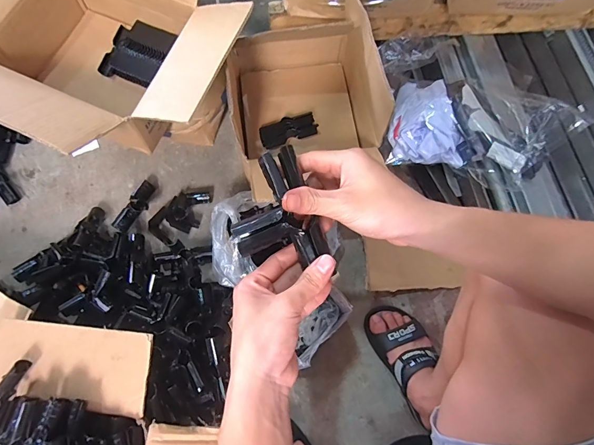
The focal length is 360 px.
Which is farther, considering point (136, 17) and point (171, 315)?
point (136, 17)

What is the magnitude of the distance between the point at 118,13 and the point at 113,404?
2.621 ft

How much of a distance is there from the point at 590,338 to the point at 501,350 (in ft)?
0.259

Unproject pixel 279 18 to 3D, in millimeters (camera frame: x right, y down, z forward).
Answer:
(-43, -470, 841)

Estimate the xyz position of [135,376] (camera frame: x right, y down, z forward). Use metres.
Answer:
(-0.269, 0.257, 0.572)

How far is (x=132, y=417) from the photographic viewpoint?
1.861ft

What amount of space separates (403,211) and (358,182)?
0.046 meters

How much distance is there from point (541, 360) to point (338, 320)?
363 mm

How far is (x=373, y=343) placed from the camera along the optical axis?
2.472 feet

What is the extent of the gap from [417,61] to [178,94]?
0.568 metres

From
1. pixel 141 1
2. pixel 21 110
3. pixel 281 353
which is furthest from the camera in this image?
pixel 141 1

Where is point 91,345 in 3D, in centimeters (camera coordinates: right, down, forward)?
(-34.6, 20.8, 57.5)

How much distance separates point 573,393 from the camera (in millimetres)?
375

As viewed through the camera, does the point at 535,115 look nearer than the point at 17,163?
Yes

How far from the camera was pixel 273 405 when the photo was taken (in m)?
0.280

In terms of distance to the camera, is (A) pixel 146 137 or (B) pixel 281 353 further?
(A) pixel 146 137

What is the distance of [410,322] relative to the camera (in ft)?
2.428

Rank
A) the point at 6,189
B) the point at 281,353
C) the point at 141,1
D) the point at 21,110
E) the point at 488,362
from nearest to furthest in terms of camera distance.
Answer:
the point at 281,353, the point at 488,362, the point at 21,110, the point at 141,1, the point at 6,189

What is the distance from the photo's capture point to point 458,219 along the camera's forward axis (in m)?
0.310

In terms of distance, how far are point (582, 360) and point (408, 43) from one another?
0.740m

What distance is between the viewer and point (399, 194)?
1.022ft

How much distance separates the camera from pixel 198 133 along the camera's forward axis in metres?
0.833

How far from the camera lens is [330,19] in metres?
0.810
